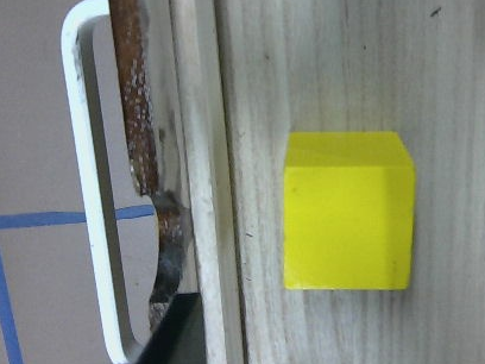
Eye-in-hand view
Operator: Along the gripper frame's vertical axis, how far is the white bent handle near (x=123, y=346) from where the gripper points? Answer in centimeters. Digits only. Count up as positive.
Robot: -5.5
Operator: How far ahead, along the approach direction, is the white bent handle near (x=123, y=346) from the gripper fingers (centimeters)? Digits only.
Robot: 7.0
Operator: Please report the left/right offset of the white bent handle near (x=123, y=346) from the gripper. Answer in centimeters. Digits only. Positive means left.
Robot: 10.0
